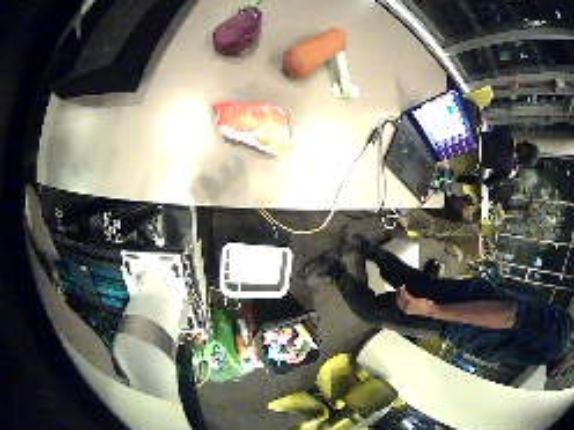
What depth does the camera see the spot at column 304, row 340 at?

112.1cm.

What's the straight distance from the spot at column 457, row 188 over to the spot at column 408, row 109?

210.2cm.

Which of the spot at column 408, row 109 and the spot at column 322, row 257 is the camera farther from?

The spot at column 322, row 257.

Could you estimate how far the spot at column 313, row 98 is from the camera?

39.2cm.

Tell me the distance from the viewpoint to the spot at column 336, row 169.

46.0cm.

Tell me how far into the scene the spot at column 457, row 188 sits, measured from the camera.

156.7cm.

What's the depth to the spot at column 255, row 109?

30.1cm.

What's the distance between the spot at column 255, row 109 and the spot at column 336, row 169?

26.8cm.

